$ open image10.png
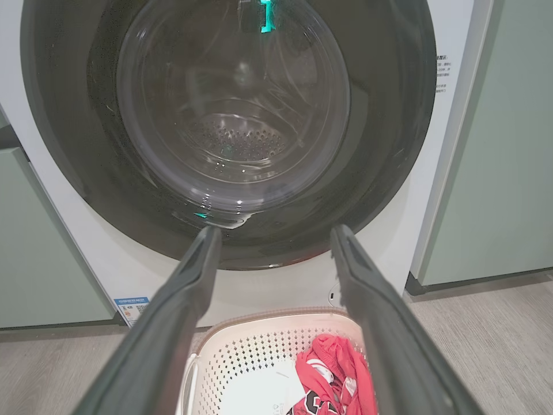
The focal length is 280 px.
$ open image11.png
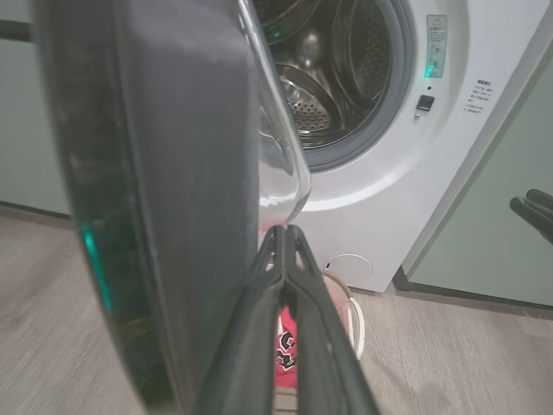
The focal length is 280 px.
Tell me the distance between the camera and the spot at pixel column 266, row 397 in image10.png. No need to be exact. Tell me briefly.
It's 530 mm away.
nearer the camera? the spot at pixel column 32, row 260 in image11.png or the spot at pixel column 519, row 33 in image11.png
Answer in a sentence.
Pretty sure it's the spot at pixel column 519, row 33 in image11.png.
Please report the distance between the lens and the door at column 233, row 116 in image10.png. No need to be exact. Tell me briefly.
It's 410 mm away.
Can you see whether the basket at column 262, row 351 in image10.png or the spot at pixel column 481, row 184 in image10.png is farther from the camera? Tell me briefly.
Farther: the basket at column 262, row 351 in image10.png
